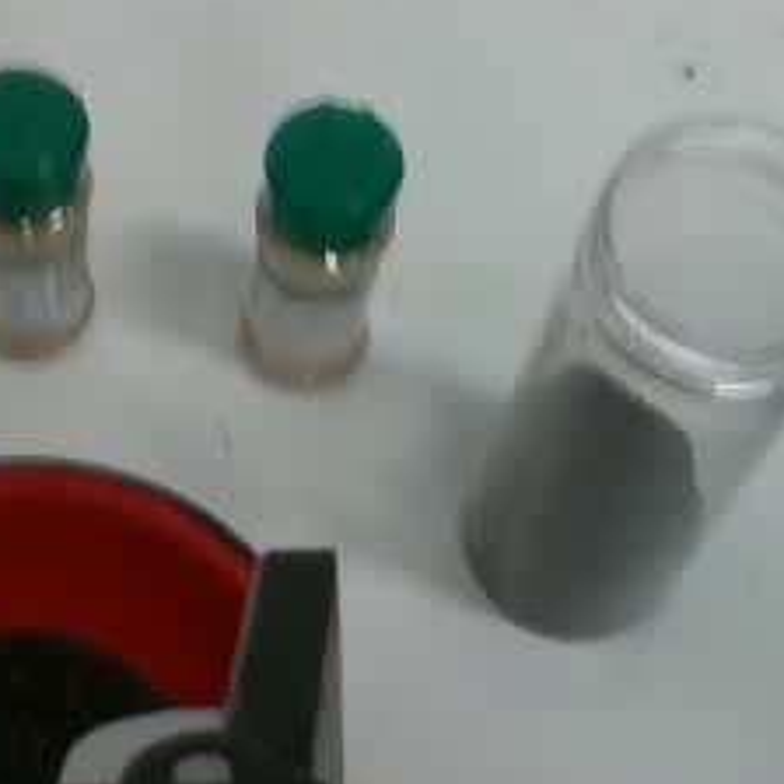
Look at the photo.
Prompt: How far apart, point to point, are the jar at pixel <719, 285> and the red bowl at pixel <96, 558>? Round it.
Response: about 18 centimeters

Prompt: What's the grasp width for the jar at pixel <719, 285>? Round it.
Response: about 6 centimeters

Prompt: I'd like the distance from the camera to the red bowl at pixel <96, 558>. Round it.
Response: about 55 centimeters

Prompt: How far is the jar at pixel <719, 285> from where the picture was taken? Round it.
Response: about 46 centimeters

